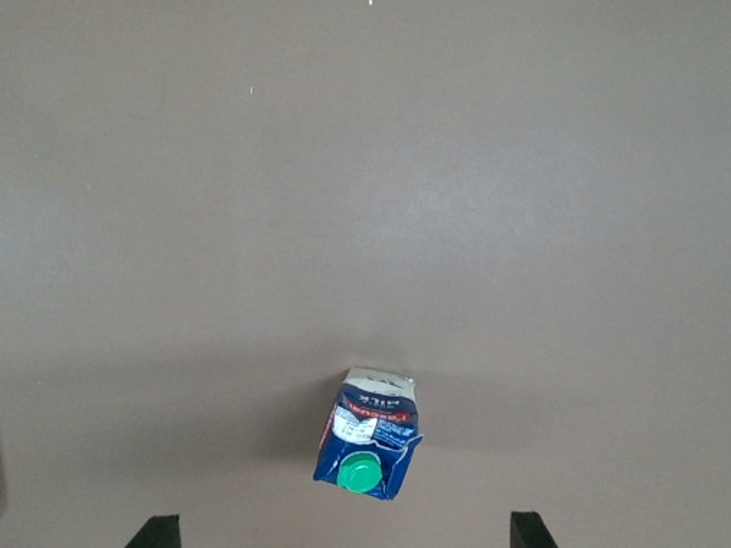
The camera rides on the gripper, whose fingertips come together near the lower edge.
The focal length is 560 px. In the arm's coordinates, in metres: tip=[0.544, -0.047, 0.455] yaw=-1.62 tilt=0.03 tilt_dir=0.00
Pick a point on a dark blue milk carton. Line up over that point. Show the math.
Dark blue milk carton: at (371, 439)
Where the gripper would land: (369, 340)
Error right in the image ≈ 0.004 m
Error up in the image ≈ -0.052 m
Image right, in the arm's axes = (cos(yaw), sin(yaw)) = (cos(-1.62), sin(-1.62)) = (-0.049, -0.999)
Image up, in the arm's axes = (-sin(yaw), cos(yaw)) = (0.999, -0.049)
Move = error right * image right + error up * image up = 0.004 * (-0.049, -0.999) + (-0.052) * (0.999, -0.049) = (-0.052, -0.001) m
Target = tip + move = (0.544, -0.047) + (-0.052, -0.001) = (0.492, -0.048) m
Distance to move = sqrt((-0.052)^2 + (-0.001)^2) = 0.052 m
Lined up already (within 0.02 m)? 0.052 >= 0.02, so no
